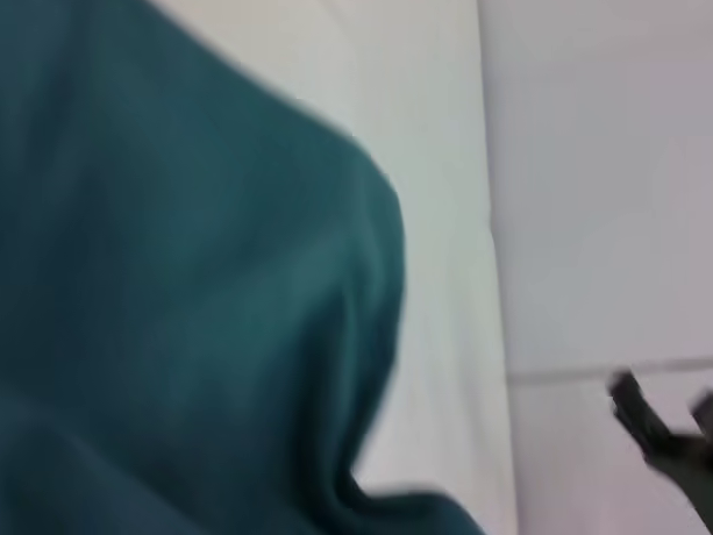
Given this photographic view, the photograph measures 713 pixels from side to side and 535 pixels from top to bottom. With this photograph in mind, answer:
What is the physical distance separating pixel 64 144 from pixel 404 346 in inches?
11.98

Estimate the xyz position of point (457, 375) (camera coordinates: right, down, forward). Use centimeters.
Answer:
(8.4, 9.0, 59.1)

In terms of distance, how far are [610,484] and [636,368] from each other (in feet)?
0.396

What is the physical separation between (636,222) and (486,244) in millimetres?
160

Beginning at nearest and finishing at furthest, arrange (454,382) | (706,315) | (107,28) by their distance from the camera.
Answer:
(107,28) < (454,382) < (706,315)

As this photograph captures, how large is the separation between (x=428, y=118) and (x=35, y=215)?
471mm

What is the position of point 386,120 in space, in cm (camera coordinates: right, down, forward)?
(2.1, -10.5, 50.6)

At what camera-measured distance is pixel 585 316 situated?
0.772m

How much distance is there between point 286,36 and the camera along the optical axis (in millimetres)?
366

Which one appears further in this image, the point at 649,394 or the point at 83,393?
the point at 649,394

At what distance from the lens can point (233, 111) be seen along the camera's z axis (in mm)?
302

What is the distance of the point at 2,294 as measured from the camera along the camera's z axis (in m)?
0.178

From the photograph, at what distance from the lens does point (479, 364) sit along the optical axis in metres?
0.670

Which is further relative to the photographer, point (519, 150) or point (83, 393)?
point (519, 150)

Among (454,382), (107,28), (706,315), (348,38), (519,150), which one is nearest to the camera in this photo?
(107,28)

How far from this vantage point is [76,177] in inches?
8.04

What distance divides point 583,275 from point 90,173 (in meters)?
0.662

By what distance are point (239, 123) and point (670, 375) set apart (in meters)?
0.583

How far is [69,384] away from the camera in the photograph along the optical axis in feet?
0.639

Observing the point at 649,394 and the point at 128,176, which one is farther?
the point at 649,394

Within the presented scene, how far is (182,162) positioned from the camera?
25.6 cm

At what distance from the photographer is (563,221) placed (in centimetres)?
80.8

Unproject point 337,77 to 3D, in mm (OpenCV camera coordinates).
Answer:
(-11, -114, 426)
